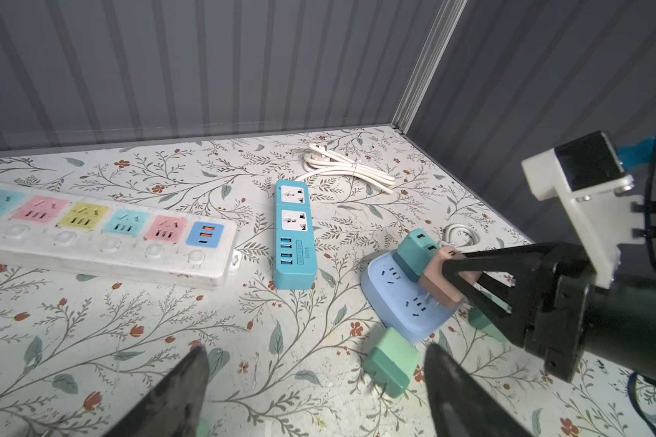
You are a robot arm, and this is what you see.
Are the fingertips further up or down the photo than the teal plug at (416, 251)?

down

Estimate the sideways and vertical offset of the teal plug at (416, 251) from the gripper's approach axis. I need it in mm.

118 mm to the right, 83 mm down

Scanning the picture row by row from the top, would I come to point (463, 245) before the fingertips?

yes

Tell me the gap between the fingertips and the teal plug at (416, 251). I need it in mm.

233 mm

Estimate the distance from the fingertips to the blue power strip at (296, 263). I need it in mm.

205 mm

